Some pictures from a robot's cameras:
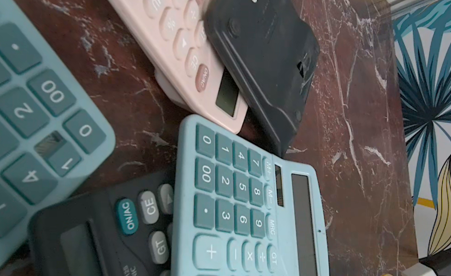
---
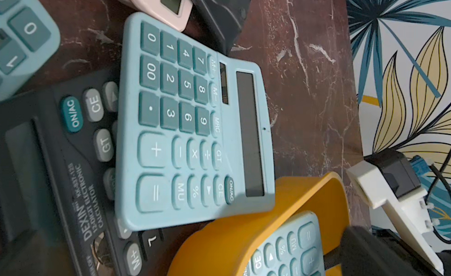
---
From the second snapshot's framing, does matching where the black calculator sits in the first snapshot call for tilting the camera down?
No

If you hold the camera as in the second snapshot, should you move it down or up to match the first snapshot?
Up

